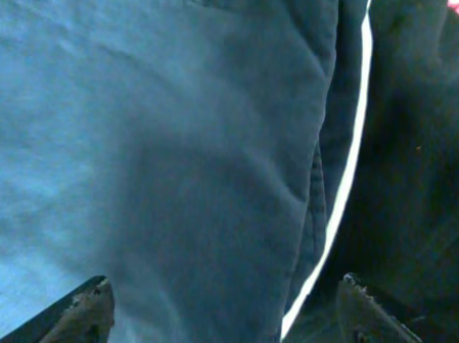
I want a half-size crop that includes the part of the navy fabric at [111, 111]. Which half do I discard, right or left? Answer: right
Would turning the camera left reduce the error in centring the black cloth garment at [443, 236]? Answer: no
